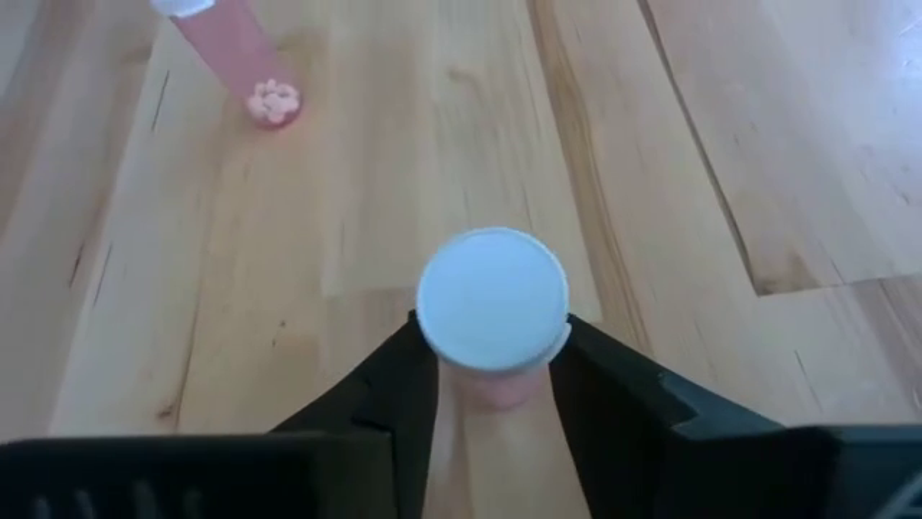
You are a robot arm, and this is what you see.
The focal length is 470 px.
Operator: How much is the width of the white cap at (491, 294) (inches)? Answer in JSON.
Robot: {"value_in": 1.0}
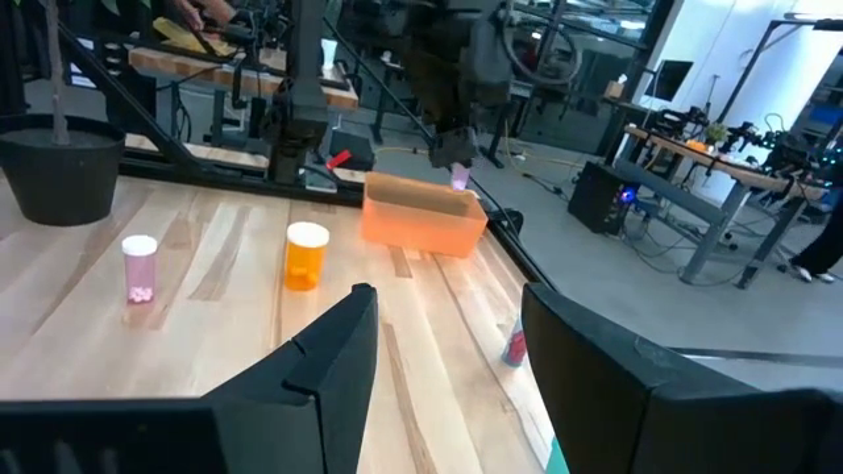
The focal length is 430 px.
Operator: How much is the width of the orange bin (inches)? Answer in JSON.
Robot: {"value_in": 6.9}
